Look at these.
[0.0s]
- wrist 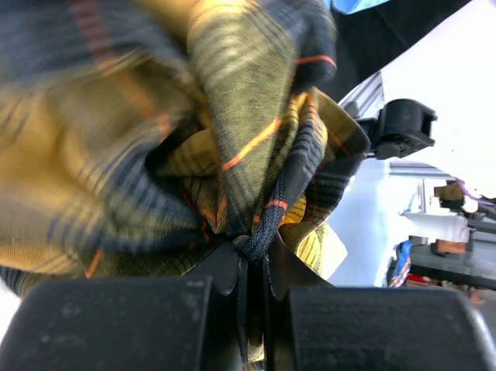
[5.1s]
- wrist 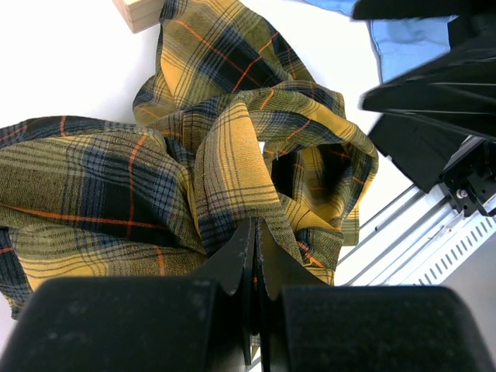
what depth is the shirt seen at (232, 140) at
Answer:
Roughly 14.8 centimeters.
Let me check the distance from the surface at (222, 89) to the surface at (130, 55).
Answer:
They're about 12.5 centimeters apart.
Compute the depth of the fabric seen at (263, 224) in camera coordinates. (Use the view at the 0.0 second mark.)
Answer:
Approximately 10.2 centimeters.
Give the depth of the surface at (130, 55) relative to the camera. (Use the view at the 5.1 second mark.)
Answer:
It's 32.5 centimeters away.
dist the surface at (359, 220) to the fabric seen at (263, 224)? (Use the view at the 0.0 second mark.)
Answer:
Straight line: 64.7 centimeters.
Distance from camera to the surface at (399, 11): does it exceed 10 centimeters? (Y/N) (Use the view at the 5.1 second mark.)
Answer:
Y
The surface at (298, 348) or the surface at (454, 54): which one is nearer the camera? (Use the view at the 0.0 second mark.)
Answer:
The surface at (298, 348) is nearer.
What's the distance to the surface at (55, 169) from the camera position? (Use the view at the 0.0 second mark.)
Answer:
Roughly 11.8 centimeters from the viewpoint.
